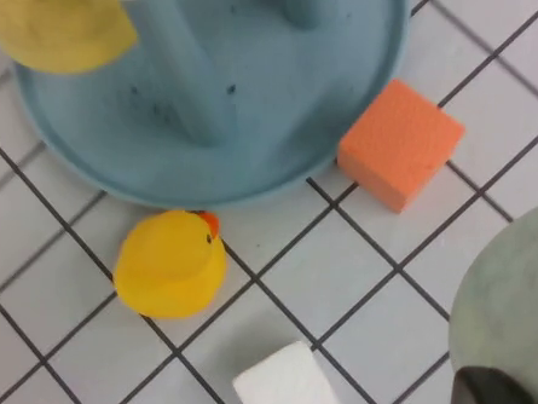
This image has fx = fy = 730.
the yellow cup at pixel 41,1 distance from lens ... 24.9 cm
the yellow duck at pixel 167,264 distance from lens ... 30.1 cm
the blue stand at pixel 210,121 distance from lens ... 32.1 cm
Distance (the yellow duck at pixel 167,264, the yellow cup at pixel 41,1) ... 11.1 cm
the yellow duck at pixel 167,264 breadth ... 4.8 cm
